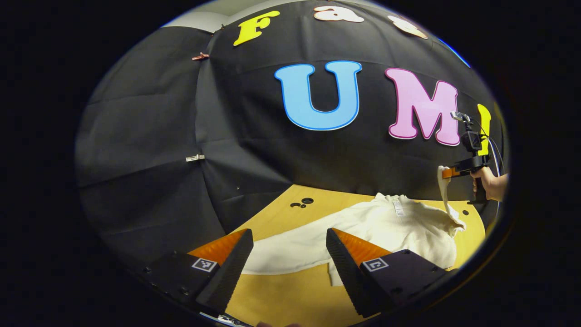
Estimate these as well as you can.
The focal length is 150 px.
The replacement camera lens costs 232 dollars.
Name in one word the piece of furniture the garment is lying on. Table
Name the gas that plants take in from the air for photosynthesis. Carbon dioxide
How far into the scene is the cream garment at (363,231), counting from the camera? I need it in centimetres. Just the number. 37.7
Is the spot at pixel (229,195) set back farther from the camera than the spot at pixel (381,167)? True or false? True
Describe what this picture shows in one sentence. A fisheye view past two gripper fingers shows a white garment spread on a light wooden table, with another gripper holding part of it at the right and colourful letters on a black backdrop behind.
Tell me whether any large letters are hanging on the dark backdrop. Yes, there are.
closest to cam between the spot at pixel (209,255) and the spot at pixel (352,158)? spot at pixel (209,255)
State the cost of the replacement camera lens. 232 dollars
